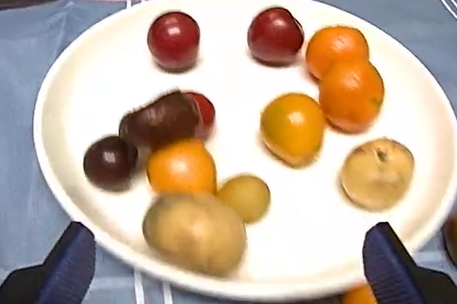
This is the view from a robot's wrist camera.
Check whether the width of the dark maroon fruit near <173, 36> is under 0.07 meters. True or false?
True.
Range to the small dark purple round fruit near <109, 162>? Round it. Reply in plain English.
The depth is 0.22 meters.
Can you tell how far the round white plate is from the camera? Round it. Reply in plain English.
0.21 meters, roughly.
